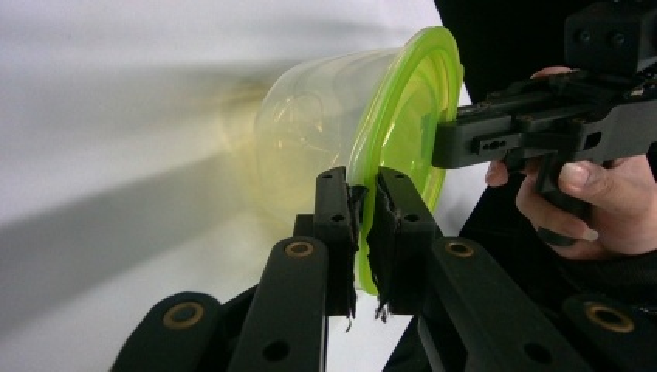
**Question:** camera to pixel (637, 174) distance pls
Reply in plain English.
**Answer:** The depth is 20.7 cm.

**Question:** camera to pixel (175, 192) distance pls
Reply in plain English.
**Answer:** The depth is 13.1 cm.

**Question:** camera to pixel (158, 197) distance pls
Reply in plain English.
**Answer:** The depth is 12.6 cm.

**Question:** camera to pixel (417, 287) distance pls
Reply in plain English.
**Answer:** The depth is 7.8 cm.

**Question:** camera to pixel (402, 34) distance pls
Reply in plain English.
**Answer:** The depth is 34.8 cm.

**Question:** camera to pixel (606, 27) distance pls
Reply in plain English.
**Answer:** The depth is 18.0 cm.

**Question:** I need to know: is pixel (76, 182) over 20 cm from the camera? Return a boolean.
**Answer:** False

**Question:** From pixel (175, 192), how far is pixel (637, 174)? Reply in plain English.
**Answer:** Around 26.2 cm.

